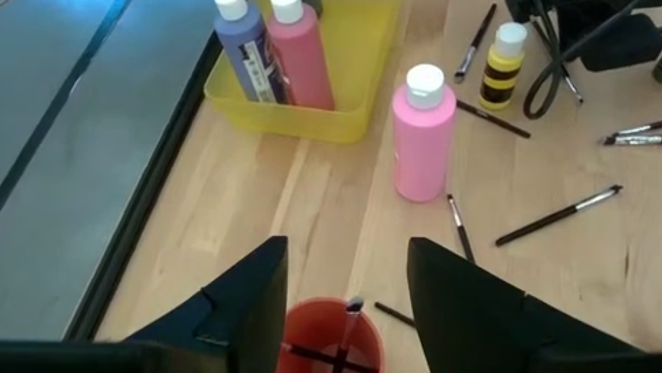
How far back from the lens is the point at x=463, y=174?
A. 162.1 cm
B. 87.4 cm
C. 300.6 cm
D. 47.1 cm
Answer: D.
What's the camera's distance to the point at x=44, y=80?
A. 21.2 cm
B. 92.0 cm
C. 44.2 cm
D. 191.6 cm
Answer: D.
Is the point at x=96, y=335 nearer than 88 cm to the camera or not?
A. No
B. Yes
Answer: B.
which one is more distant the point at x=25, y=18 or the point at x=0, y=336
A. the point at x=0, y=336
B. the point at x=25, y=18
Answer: B.
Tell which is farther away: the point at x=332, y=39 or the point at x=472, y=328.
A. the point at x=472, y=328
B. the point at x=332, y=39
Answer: B.
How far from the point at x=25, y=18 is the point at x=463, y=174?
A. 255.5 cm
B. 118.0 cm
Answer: A.
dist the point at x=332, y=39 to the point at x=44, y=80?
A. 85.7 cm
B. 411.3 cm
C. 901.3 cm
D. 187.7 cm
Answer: D.
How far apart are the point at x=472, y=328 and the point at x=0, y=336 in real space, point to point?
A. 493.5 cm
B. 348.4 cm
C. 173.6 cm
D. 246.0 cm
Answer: C.
